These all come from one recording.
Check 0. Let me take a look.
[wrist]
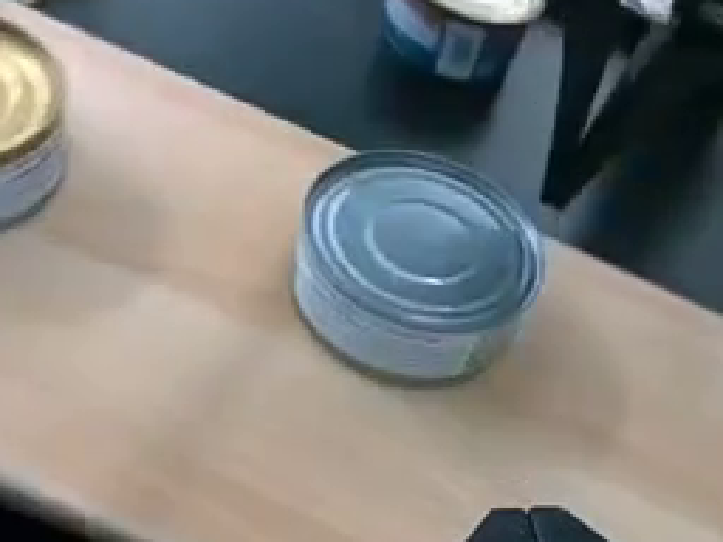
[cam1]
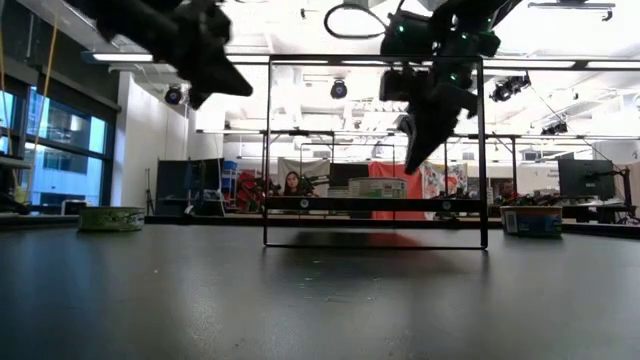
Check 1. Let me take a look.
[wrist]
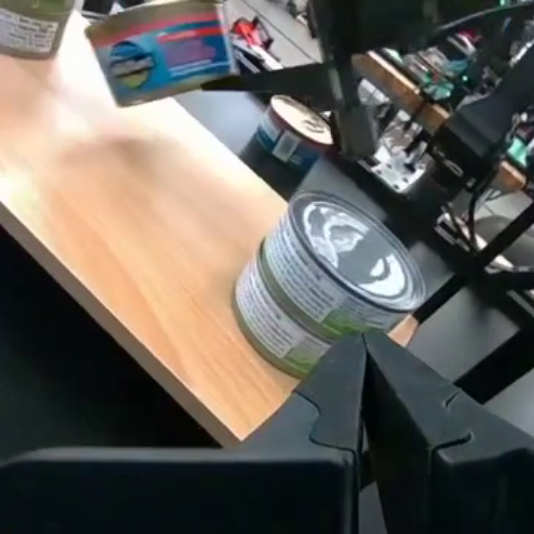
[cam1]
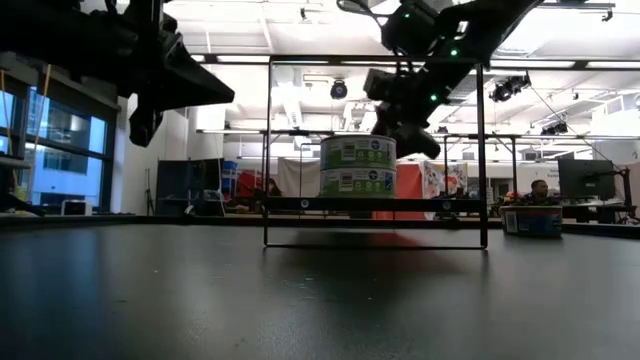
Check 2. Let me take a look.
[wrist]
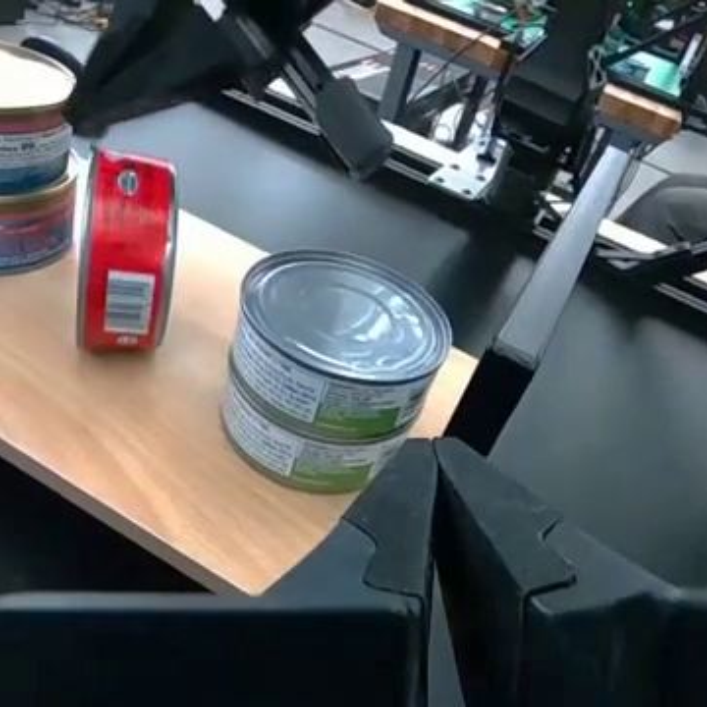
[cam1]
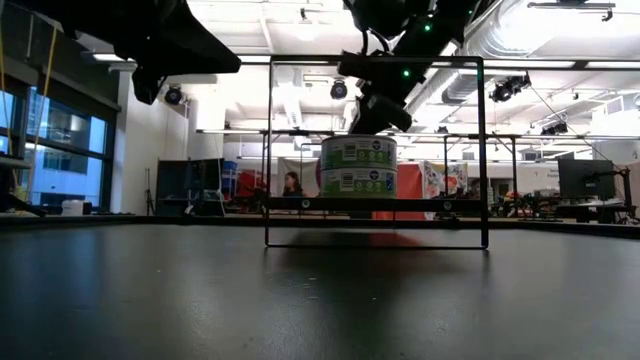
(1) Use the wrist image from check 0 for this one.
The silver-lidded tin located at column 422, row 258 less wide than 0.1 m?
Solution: yes
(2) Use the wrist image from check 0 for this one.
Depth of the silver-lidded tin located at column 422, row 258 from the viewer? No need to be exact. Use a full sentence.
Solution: Seen from the camera, the silver-lidded tin located at column 422, row 258 lies at a depth of 0.32 m.
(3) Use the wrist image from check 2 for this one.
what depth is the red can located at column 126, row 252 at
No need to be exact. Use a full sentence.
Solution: The depth of the red can located at column 126, row 252 is 0.24 m.
